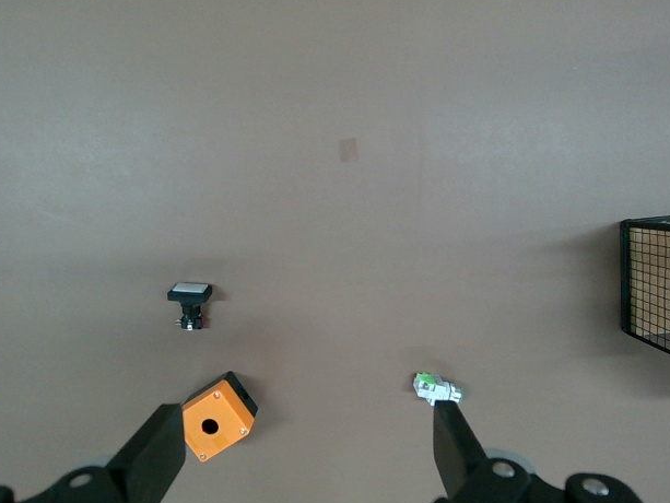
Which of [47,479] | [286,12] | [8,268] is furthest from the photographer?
[47,479]

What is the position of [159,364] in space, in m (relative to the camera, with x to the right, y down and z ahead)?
(-0.248, 0.159, 0.596)

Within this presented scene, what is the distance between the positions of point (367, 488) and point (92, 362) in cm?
43.5

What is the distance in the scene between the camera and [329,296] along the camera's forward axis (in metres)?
0.581

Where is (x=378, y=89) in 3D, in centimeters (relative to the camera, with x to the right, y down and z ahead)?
(5.6, -21.0, 54.6)

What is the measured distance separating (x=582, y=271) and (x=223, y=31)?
572 mm

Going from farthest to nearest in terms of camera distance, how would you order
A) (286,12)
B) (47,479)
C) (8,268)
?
(47,479) > (8,268) > (286,12)

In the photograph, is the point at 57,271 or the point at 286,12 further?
the point at 57,271

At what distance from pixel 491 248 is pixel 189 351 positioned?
44.0 cm

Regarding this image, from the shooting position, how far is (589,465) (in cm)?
60.7

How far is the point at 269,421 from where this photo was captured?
0.604 meters

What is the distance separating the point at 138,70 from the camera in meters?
0.546

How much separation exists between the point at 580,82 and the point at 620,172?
129 millimetres

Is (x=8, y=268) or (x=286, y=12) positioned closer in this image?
(x=286, y=12)

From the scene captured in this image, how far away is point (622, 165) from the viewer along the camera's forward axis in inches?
21.81

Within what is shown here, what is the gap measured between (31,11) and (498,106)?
0.610 metres

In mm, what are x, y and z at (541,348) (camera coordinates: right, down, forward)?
(288, 135, 586)

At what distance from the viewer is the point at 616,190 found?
1.831 ft

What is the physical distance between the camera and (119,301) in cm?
58.5

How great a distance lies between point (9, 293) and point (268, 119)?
432mm

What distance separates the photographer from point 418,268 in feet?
1.885

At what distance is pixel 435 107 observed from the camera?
1.797ft

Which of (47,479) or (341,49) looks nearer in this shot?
(341,49)
